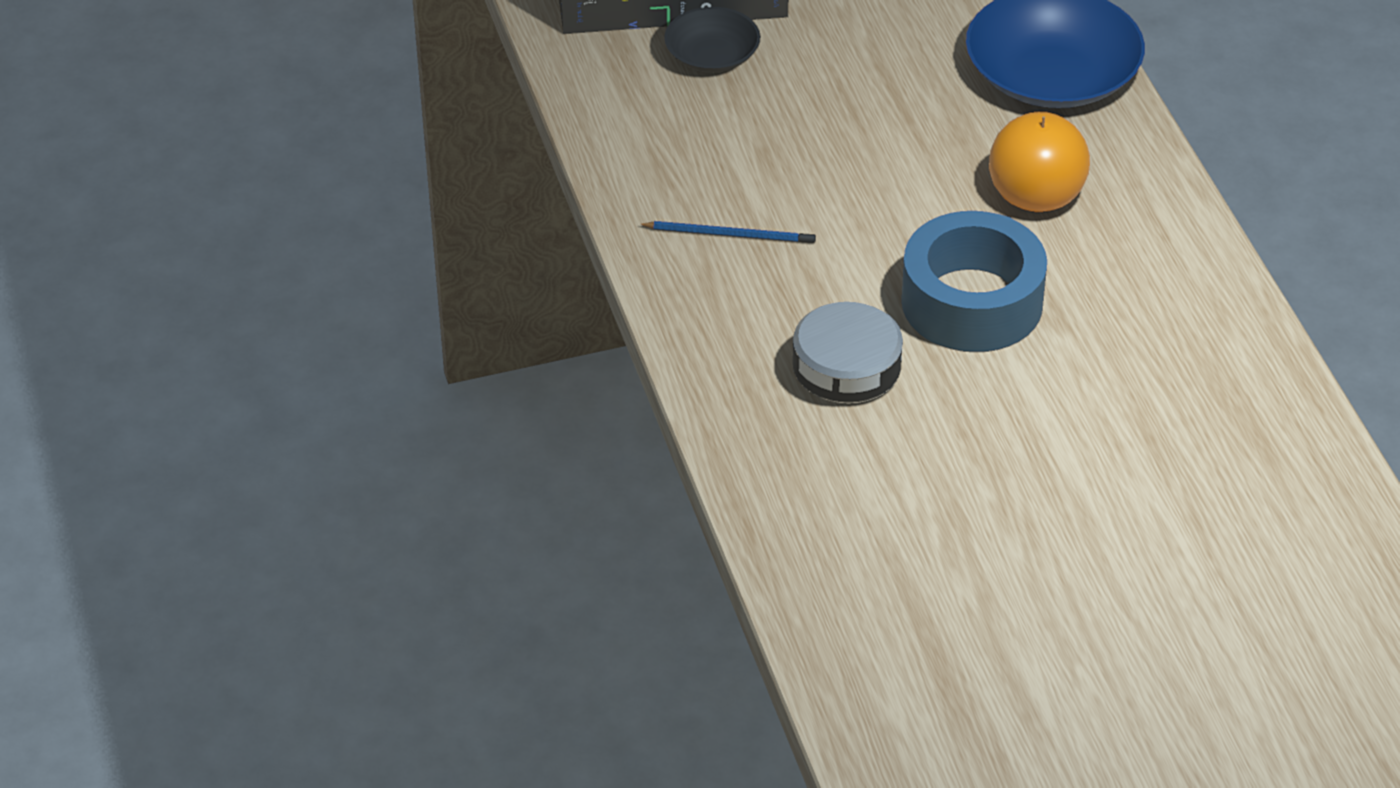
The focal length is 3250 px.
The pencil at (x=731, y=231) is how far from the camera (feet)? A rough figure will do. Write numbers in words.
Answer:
Nine feet
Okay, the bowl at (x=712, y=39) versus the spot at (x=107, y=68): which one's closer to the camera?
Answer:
The bowl at (x=712, y=39)
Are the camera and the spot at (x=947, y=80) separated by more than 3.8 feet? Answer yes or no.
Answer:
Yes
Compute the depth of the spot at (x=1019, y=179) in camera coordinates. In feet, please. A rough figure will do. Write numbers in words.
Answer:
Nine feet
